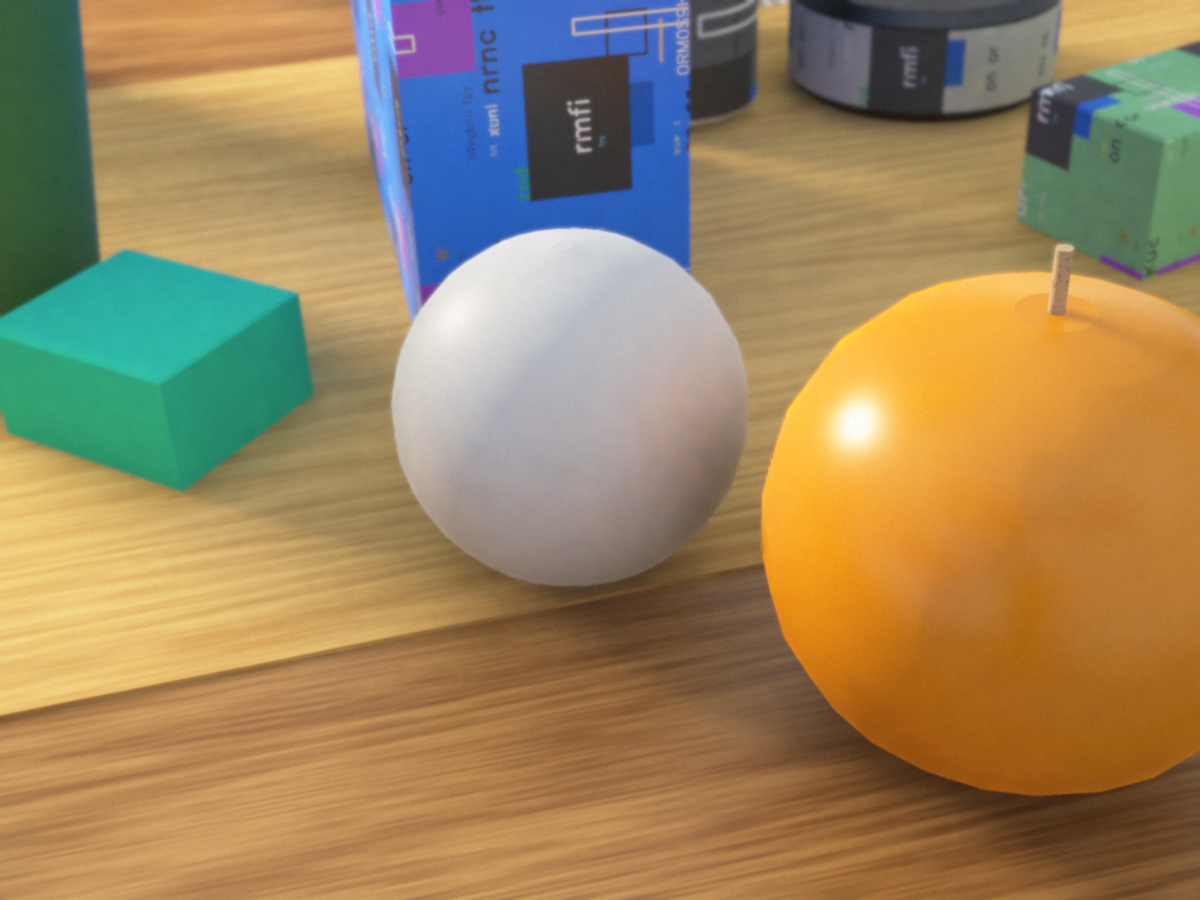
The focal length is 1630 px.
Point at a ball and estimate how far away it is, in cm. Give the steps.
Location: (570, 407)
Edge pixels: (391, 407), (748, 407)
Apparent size = 748 - 391 = 357 px
True size ≈ 6.3 cm
Depth = focal length * true size / apparent size = 1630 * 6.3 / 357 = 28.8 cm
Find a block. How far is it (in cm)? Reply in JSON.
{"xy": [153, 366], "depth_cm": 33.2}
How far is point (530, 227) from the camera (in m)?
0.348
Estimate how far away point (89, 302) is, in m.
0.357
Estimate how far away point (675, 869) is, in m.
0.251
